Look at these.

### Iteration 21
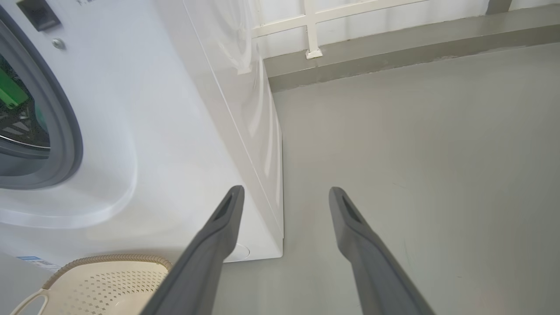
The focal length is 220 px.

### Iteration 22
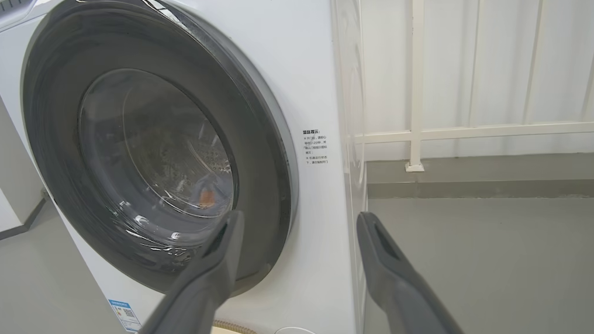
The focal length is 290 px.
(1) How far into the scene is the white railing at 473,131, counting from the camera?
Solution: Approximately 100.6 cm
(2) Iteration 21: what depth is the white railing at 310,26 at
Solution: Approximately 79.8 cm
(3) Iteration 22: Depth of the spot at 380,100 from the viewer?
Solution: Approximately 107.6 cm
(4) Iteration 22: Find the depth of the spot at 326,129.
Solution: Approximately 34.4 cm
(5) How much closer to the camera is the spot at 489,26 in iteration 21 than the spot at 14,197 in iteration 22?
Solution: 53.6 cm
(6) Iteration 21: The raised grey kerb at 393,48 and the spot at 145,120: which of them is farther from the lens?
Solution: The raised grey kerb at 393,48
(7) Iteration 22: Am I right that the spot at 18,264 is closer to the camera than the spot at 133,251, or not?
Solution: No
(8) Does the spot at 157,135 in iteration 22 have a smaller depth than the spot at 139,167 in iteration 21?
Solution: No
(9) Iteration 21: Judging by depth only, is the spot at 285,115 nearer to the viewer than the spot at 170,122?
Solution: No
